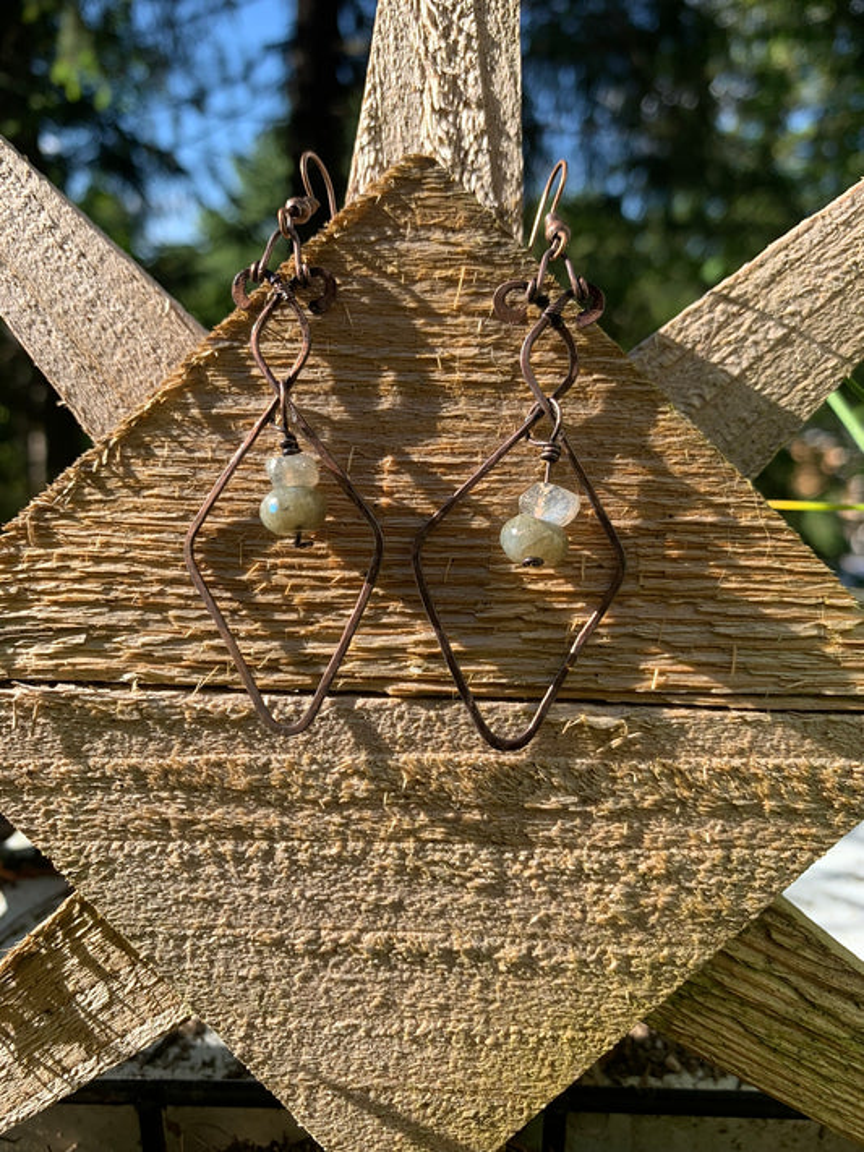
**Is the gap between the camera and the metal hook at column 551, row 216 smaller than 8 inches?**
yes

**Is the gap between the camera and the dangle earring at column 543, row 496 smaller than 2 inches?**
no

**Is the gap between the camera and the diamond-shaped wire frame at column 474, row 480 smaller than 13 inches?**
yes

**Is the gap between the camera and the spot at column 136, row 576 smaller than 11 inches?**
yes

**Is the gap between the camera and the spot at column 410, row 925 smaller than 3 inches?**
no

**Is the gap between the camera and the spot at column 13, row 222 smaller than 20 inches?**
yes

